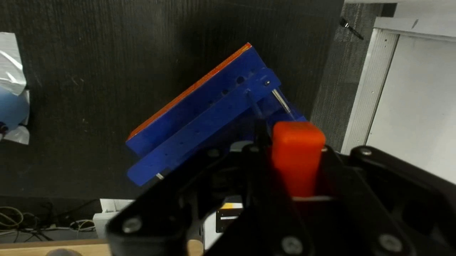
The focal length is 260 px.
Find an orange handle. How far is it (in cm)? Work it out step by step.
Pixel: (297, 156)
Edges: (271, 158), (320, 161)
Size in the image = √((320 - 271)² + (161 - 158)²) = 49 px
Actual size ≈ 2.1 cm
Distance from the camera = focal length · actual size / size in the image = 260 · 2.1 / 49 = 11.1 cm
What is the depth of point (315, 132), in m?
0.114
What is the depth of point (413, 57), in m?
1.004
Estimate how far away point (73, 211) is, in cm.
136.1
